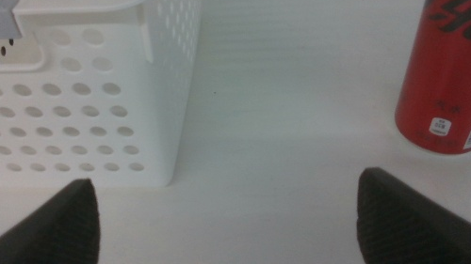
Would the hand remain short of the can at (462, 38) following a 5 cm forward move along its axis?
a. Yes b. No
a. Yes
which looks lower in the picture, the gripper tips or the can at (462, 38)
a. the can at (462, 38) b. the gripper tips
b. the gripper tips
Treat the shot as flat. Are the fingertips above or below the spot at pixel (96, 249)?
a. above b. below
a. above
